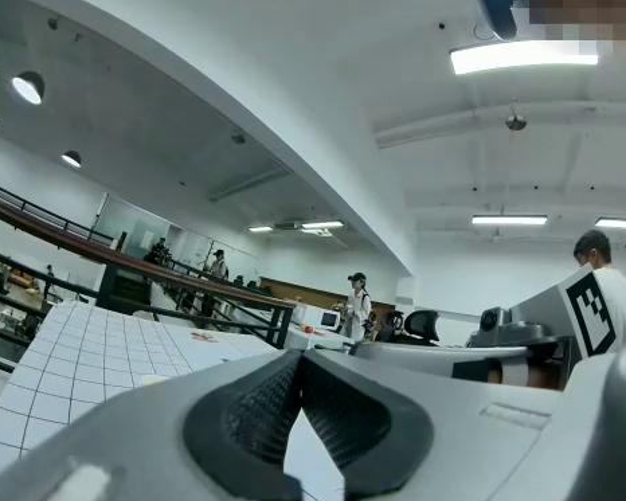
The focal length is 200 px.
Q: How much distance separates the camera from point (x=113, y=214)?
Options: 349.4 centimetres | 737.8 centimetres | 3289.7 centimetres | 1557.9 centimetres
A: 349.4 centimetres
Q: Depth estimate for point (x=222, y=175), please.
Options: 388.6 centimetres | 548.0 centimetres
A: 388.6 centimetres
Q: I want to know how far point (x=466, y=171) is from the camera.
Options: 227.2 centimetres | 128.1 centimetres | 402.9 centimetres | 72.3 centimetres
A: 227.2 centimetres
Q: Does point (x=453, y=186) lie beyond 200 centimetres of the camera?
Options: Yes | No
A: Yes
